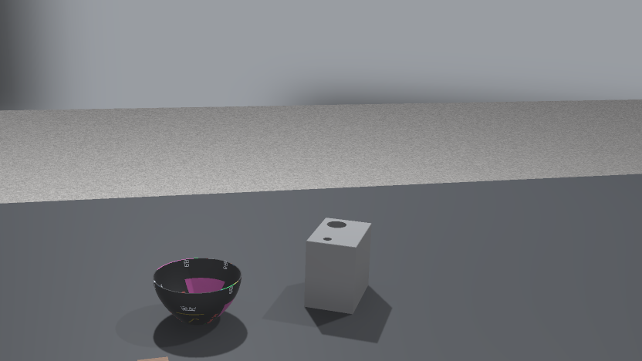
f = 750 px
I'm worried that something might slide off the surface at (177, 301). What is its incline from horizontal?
About 75°
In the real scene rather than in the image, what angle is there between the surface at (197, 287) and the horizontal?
About 56°
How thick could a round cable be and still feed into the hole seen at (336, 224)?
About 2.2 cm
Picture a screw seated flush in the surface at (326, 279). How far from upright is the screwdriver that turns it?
About 90°
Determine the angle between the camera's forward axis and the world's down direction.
About 74°
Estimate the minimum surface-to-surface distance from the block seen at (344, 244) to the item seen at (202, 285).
About 6.9 cm
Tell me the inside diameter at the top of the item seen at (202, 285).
About 8.8 cm
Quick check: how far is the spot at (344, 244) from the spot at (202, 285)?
About 16.3 cm
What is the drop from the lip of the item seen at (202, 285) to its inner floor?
About 4.0 cm
